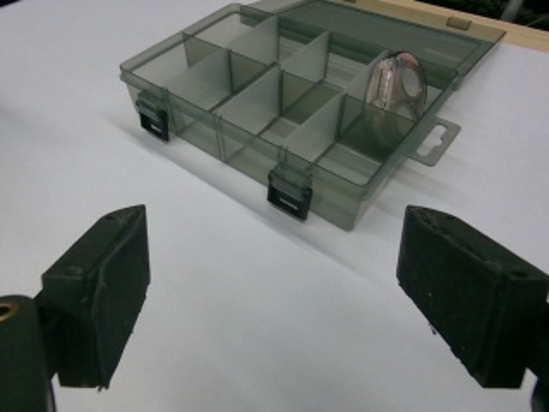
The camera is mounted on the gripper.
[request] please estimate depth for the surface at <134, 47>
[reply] 35.6 cm
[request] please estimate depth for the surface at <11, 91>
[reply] 30.7 cm
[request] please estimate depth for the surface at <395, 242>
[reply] 21.5 cm
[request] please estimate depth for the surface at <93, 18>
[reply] 39.8 cm
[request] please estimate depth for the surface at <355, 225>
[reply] 21.9 cm
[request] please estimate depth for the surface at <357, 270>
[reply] 20.3 cm
